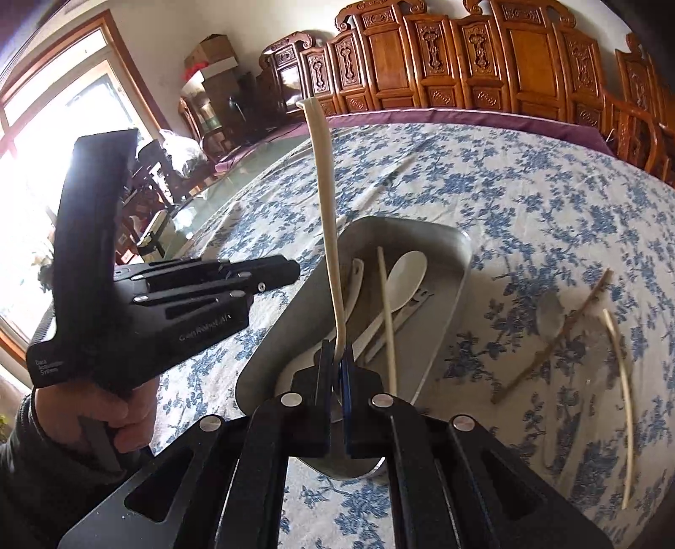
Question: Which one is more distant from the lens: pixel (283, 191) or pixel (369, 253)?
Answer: pixel (283, 191)

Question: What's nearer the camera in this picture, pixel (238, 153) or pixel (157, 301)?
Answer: pixel (157, 301)

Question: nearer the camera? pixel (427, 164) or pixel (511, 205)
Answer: pixel (511, 205)

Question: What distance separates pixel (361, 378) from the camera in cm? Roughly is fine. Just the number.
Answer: 9

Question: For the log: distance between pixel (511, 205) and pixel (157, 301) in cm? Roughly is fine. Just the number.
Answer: 37

